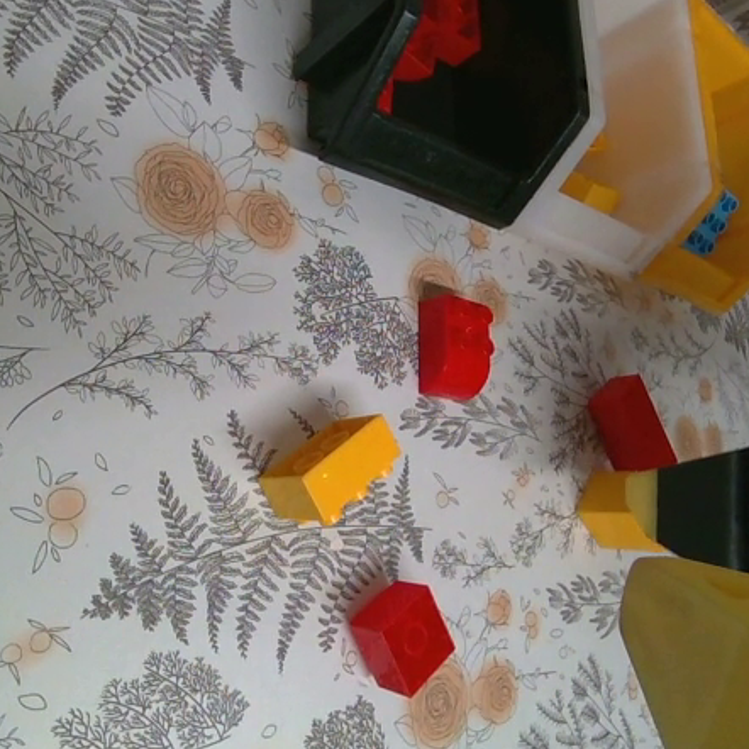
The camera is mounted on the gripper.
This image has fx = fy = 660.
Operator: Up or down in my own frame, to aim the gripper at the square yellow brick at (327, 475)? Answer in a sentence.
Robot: Move down.
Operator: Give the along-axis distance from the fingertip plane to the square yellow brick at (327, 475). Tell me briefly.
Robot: Roughly 132 millimeters ahead of the tips.
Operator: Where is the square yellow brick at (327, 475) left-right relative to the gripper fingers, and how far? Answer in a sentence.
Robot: It comes to 12 millimeters right.
